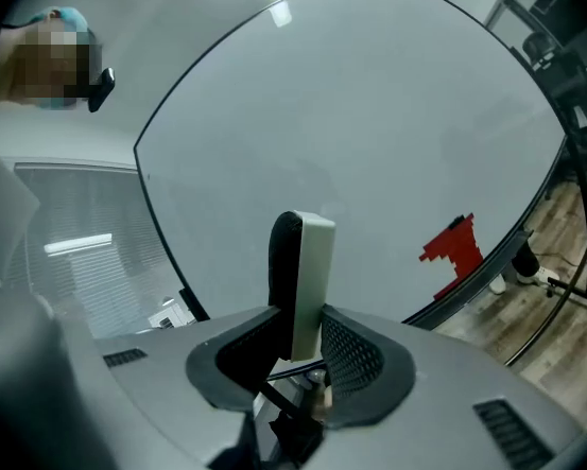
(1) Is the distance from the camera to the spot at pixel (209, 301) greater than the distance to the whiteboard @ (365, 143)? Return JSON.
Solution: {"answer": true}
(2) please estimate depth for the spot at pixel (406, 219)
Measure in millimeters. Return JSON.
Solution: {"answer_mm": 202}
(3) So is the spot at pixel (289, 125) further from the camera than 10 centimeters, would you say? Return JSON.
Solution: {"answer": true}
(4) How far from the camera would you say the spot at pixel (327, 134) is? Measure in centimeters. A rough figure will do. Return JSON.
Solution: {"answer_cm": 22}
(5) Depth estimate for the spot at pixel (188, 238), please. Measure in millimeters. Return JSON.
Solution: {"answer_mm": 329}
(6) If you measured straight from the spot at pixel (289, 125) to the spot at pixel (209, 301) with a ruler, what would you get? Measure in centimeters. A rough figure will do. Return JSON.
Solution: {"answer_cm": 39}
